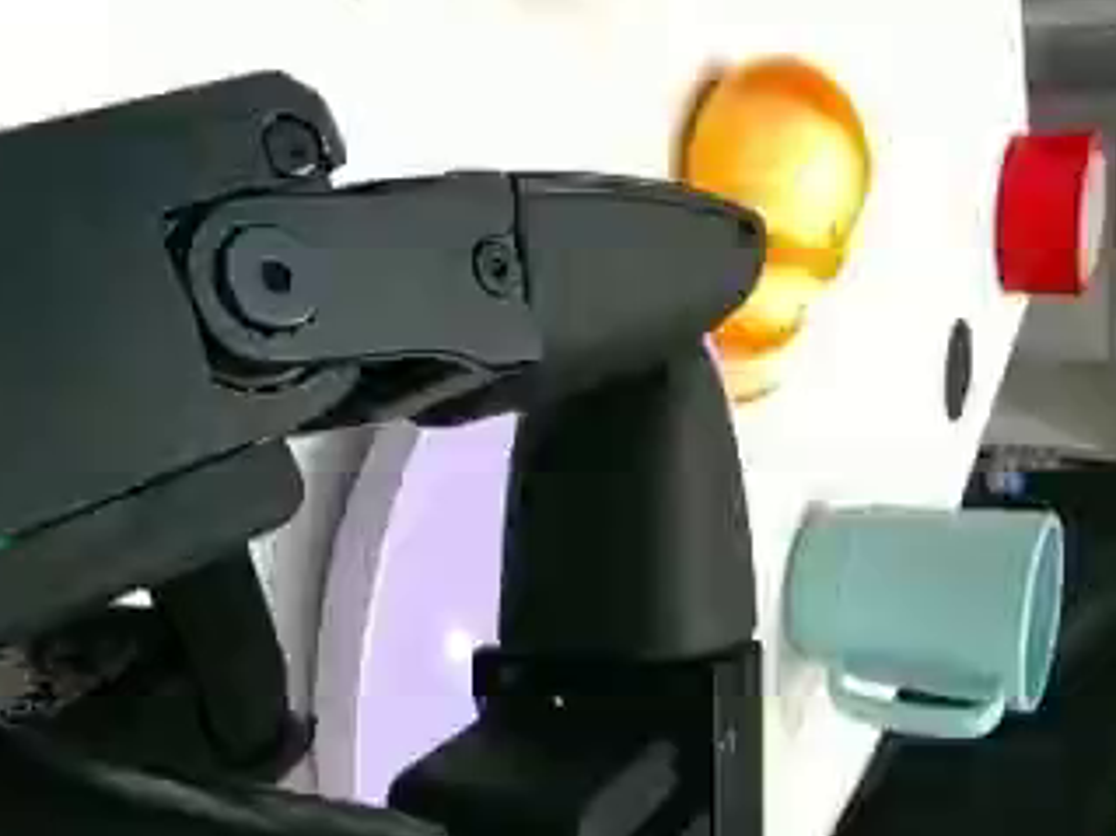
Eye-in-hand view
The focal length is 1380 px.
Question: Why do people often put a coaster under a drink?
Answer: A coaster protects the furniture from heat marks and water rings.

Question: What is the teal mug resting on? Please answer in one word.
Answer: Table

Question: Before I do anything, I need to know how wide the mug at pixel (921, 613) is. In cm, please. Number only.
Answer: 11.4

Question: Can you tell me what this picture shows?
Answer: A black robot gripper reaches over a white surface with a purple plate, a shiny orange object, a teal mug and a red cylindrical object.

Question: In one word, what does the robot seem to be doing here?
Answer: Grasping

Question: Where along the depth axis is the plate at pixel (435, 585), counting from the camera in cm? Number only.
Answer: 32.3

